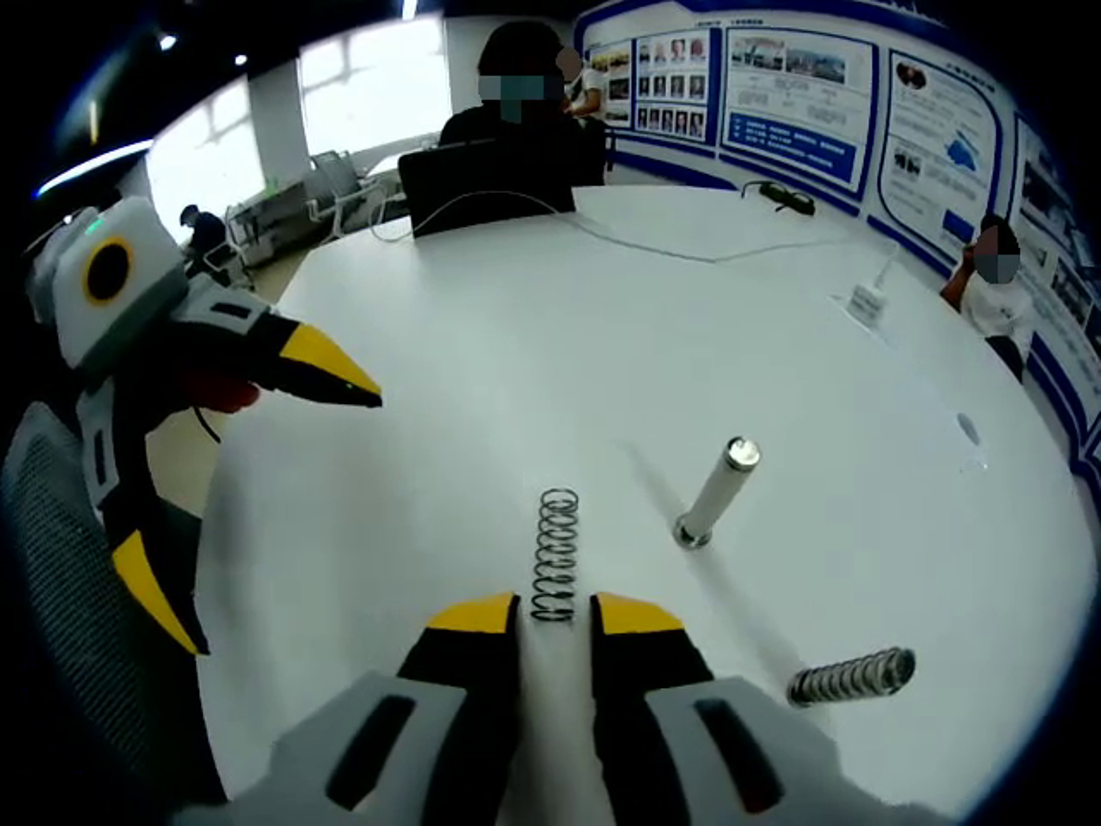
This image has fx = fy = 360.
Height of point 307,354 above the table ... 7 cm
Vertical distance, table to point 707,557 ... 0 cm
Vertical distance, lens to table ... 14 cm
